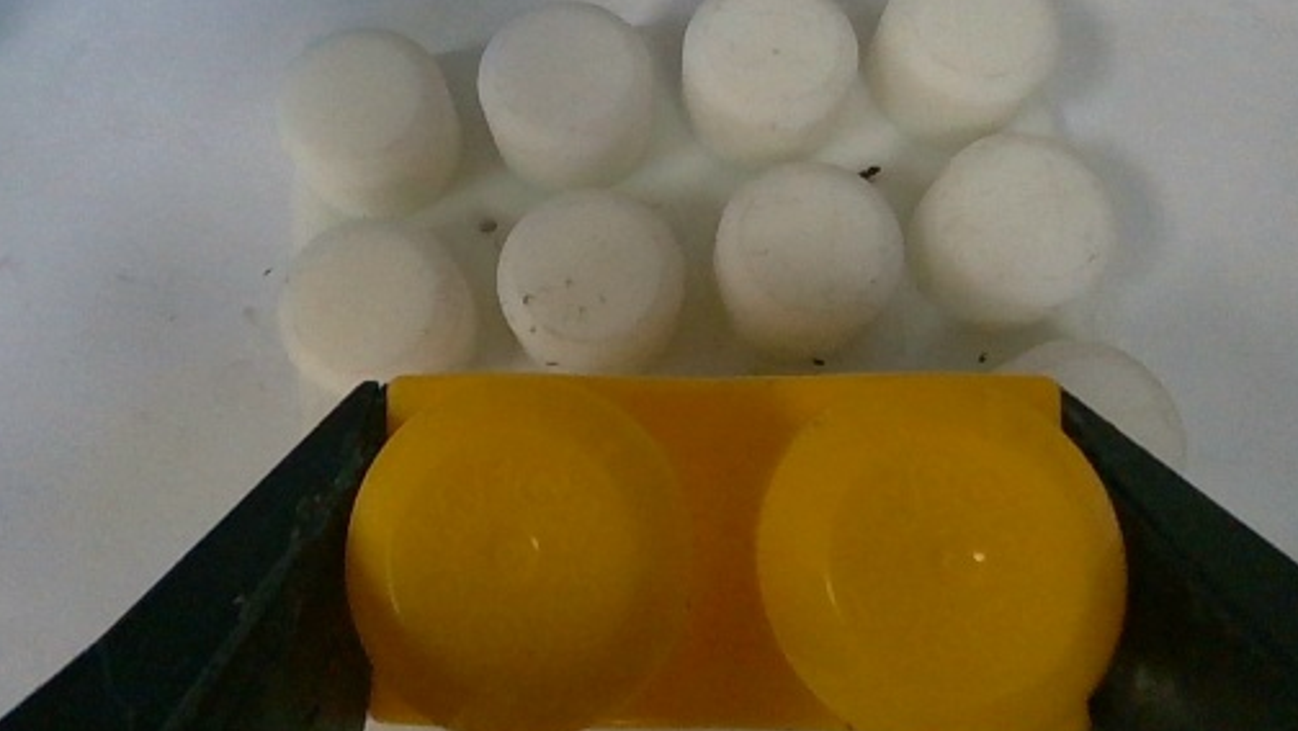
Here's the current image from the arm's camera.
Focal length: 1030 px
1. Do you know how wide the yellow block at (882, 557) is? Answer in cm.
2.9 centimeters.
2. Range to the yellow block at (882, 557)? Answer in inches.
2.8 inches.
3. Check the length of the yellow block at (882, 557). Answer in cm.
5.6 centimeters.
